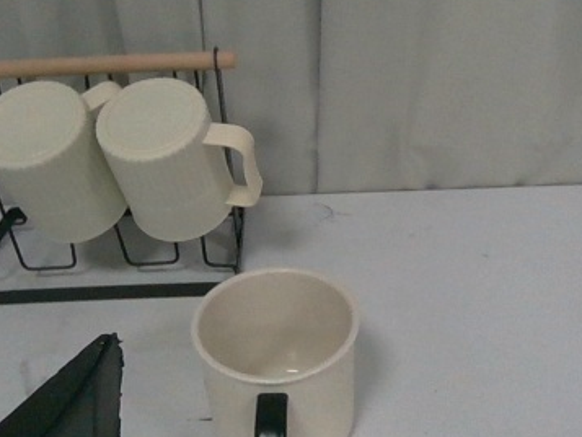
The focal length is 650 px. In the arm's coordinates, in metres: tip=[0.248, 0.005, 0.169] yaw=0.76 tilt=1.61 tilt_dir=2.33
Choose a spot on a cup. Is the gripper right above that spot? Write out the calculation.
Cup: at (276, 330)
Where the gripper would land: below the picture
Error right in the picture ≈ -0.036 m
Error up in the picture ≈ 0.252 m
Picture right, in the arm's axes = (cos(yaw), sin(yaw)) = (cos(0.76), sin(0.76)) = (0.725, 0.689)
Picture up, in the arm's axes = (-sin(yaw), cos(yaw)) = (-0.689, 0.725)
Move = error right × picture right + error up × picture up = -0.036 × (0.725, 0.689) + 0.252 × (-0.689, 0.725) = (-0.200, 0.158) m
Goal = tip + move = (0.248, 0.005) + (-0.200, 0.158) = (0.048, 0.163) m
Distance to move = √((-0.200)² + 0.158²) = 0.255 m
Lined up (within 0.02 m)? 0.255 ≥ 0.02, so no
